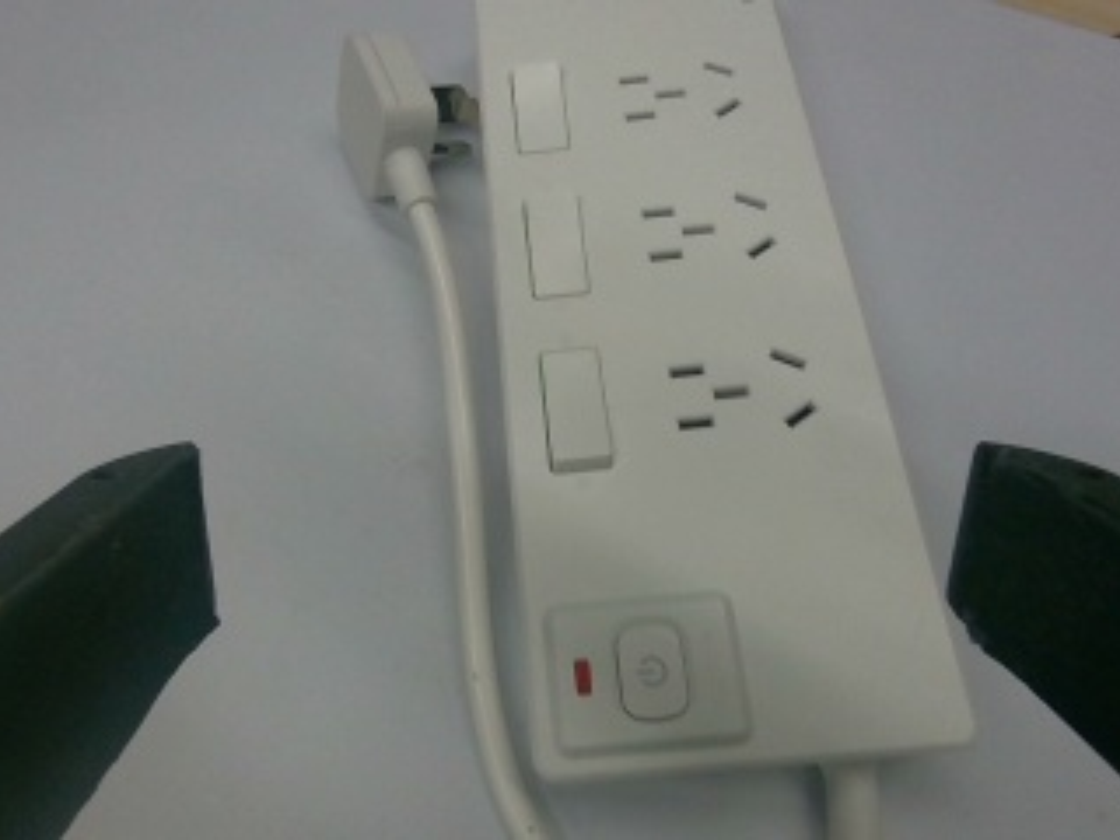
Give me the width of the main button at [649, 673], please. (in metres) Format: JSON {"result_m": 0.013}
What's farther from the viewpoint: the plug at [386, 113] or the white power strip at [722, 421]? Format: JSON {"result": "plug"}
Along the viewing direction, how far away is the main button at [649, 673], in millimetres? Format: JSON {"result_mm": 151}
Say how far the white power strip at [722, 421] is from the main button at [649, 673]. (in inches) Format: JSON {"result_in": 2.2}
